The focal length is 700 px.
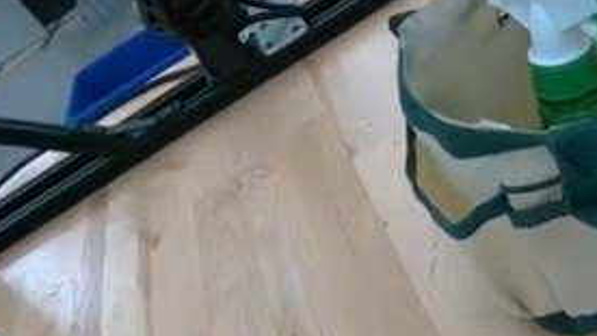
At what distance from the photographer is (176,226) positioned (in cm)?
62.4

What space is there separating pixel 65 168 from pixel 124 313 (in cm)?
27.3

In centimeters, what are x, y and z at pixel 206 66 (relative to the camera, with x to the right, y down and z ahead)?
(-8.8, -9.9, 74.4)

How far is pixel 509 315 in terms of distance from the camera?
0.361 metres

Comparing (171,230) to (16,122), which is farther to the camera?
(16,122)

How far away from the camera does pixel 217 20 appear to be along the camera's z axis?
2.353 ft

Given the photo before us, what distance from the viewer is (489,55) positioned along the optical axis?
1.138 feet

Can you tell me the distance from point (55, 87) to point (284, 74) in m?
3.470

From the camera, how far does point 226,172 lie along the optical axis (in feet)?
2.122

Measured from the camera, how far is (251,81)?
73.9 centimetres

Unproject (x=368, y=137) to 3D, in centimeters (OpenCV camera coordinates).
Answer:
(5.7, -2.3, 56.4)

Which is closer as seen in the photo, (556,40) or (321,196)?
(556,40)

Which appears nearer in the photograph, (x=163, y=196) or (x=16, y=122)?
(x=163, y=196)

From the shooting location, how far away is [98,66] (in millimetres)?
2568

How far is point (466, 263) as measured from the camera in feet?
1.333

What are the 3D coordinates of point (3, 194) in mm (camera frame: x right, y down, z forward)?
(-319, 33, 840)

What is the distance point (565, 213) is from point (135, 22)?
279.2 cm

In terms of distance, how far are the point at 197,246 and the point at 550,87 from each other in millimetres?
356

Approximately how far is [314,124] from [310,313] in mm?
218

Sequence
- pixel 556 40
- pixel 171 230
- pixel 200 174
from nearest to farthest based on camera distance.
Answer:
pixel 556 40 → pixel 171 230 → pixel 200 174

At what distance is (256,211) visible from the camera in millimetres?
573

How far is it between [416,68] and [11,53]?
4.758m

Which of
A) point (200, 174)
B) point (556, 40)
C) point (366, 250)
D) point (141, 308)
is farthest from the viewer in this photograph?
point (200, 174)
